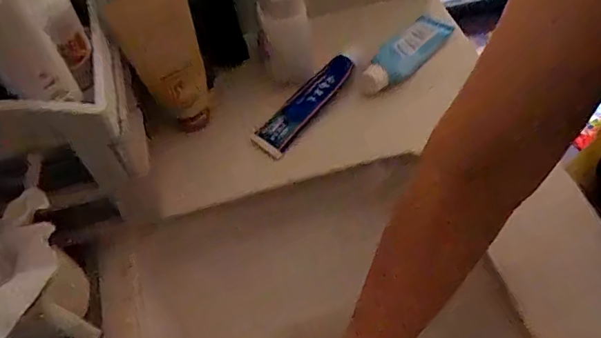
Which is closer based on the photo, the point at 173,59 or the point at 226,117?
the point at 173,59

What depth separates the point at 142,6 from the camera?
0.396 meters

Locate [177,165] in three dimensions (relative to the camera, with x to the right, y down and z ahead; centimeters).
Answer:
(-13.7, -0.3, 50.7)

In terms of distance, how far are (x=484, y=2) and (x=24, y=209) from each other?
176.0cm

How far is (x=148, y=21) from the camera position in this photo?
407 millimetres

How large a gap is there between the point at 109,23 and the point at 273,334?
0.361m

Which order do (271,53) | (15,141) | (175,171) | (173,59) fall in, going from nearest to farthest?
(15,141)
(173,59)
(175,171)
(271,53)

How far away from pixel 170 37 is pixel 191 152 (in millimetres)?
135

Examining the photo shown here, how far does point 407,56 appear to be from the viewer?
549mm

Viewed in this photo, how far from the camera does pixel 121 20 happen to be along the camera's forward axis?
394mm

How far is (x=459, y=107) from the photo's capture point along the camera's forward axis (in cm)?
34.4

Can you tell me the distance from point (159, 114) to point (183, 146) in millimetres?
48

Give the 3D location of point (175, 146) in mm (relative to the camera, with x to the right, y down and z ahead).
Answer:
(-137, -25, 500)

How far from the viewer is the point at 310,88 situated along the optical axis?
0.534 m

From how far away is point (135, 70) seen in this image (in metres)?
0.431

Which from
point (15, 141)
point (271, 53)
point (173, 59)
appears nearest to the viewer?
point (15, 141)

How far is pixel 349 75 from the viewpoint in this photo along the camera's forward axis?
53.6 cm

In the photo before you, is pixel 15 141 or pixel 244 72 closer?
pixel 15 141

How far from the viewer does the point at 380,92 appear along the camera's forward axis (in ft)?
1.764

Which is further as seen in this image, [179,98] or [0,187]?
[179,98]

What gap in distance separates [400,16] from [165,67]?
35.7 cm

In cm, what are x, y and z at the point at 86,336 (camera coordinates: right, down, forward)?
(-17.1, 13.4, 36.4)

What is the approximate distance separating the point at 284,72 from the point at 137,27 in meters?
0.214
